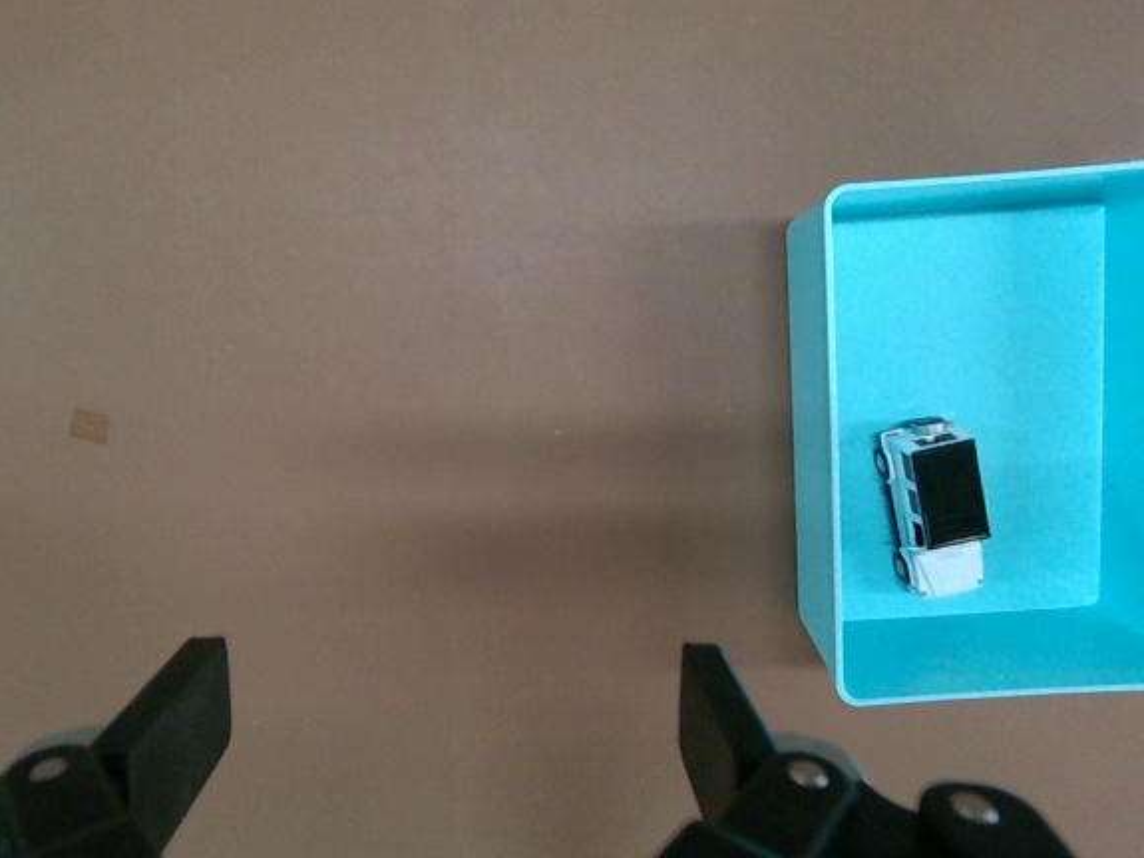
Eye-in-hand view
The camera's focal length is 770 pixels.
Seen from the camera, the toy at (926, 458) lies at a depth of 0.503 m.
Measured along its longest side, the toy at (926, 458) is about 0.127 m.
